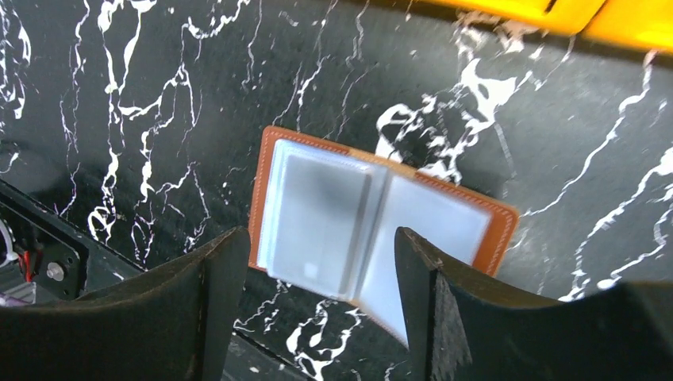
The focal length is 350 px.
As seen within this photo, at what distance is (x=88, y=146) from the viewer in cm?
27.9

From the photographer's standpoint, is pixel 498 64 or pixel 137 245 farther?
pixel 137 245

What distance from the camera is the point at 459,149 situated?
0.192 metres

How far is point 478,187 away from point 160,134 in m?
0.222

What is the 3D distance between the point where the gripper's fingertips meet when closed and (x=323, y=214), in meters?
0.069

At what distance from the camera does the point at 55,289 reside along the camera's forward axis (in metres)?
0.339

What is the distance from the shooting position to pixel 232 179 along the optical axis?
24.4cm

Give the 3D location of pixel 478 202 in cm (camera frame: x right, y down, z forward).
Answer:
(7.2, 0.4, 17.3)

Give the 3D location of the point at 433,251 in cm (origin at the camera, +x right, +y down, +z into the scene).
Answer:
(3.1, 1.8, 10.9)

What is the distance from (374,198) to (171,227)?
17.1 centimetres

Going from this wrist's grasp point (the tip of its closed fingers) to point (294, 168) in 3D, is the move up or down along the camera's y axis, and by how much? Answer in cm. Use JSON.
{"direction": "up", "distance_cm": 3.4}

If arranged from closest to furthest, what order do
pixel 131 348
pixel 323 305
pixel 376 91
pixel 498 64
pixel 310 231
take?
pixel 131 348
pixel 498 64
pixel 376 91
pixel 310 231
pixel 323 305

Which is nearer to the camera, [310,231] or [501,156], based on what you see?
[501,156]

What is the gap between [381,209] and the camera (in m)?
0.206

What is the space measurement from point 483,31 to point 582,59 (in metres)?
0.049

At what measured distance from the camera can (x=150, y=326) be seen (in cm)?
7.0

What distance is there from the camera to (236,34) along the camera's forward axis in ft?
0.702

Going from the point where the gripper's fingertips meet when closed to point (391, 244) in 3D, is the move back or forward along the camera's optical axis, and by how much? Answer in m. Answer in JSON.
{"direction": "forward", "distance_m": 0.059}

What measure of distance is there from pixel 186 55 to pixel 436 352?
23.2 centimetres

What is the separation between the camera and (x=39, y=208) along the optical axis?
0.319 metres

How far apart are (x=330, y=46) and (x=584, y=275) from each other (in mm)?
193

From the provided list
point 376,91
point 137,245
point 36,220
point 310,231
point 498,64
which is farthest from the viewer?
point 36,220

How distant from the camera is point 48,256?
0.328 metres

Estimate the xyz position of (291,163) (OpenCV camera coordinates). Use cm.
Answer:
(-2.9, -1.9, 21.6)

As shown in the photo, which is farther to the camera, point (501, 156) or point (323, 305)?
point (323, 305)

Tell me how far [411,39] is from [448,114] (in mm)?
45

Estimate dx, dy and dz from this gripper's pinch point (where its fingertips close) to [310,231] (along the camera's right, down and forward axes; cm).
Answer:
(-0.9, 0.7, 7.5)
